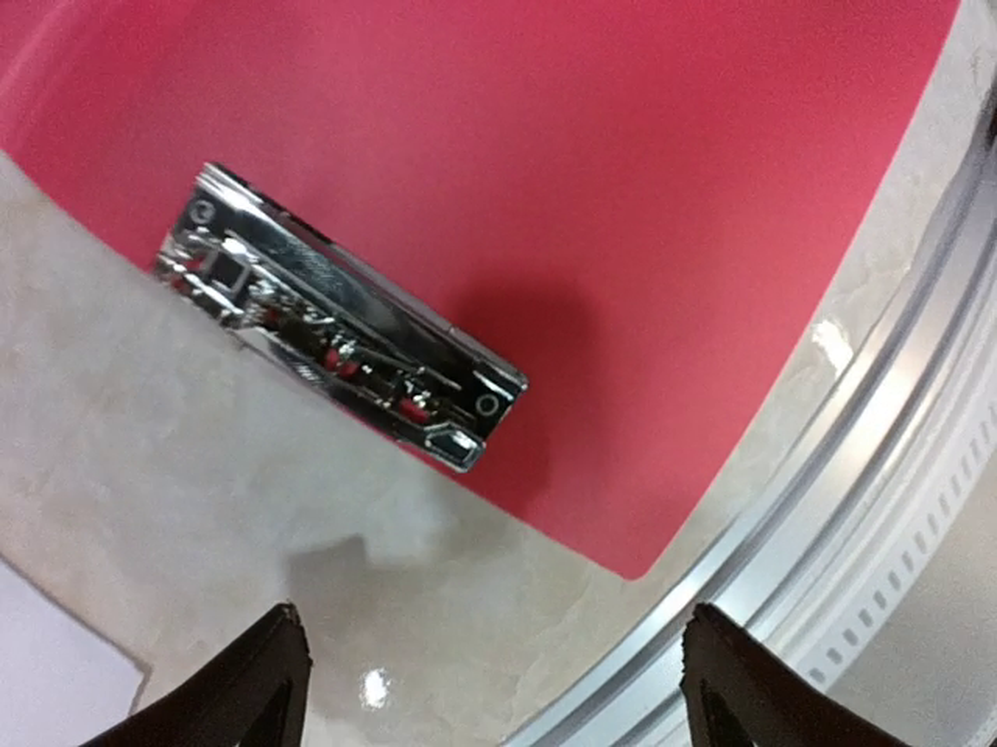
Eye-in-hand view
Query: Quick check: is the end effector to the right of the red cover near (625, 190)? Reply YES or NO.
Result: NO.
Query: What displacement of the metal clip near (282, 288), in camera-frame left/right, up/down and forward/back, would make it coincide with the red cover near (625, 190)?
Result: Right: 8.6 cm, up: 2.9 cm and forward: 1.7 cm.
